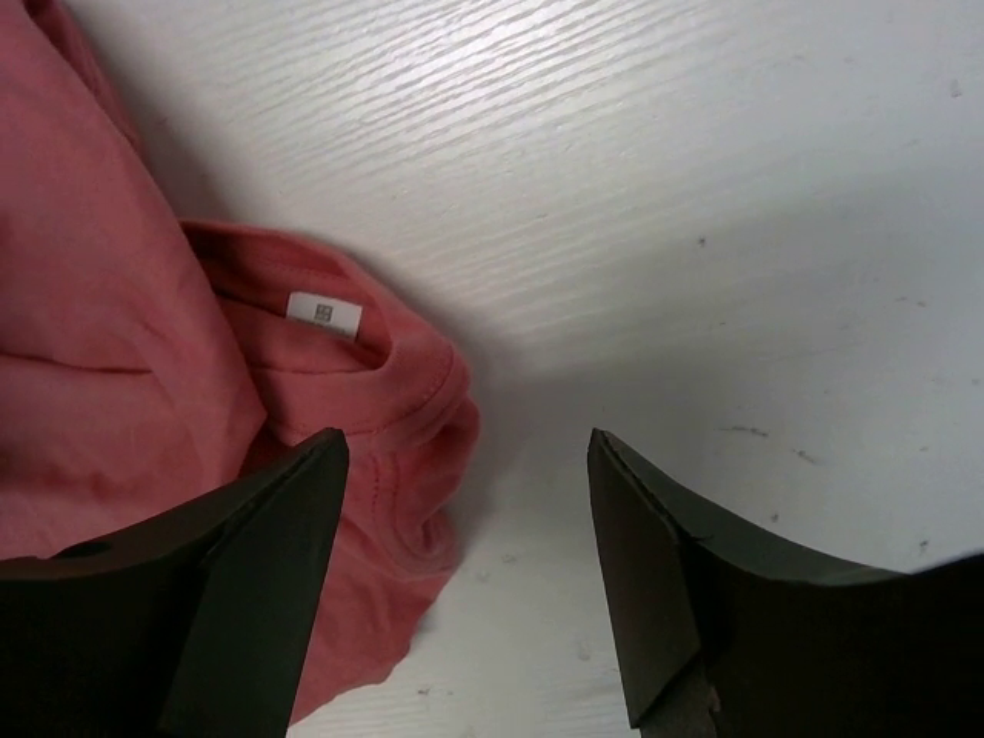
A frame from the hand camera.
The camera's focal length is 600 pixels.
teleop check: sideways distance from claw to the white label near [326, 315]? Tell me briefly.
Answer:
Should be 5.3cm left.
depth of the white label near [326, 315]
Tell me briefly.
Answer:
Its depth is about 21.4cm.
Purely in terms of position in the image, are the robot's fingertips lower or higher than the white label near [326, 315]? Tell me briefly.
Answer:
In the image, the robot's fingertips appear lower than the white label near [326, 315].
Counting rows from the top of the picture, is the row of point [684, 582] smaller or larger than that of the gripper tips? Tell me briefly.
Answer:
The row number is larger for point [684, 582].
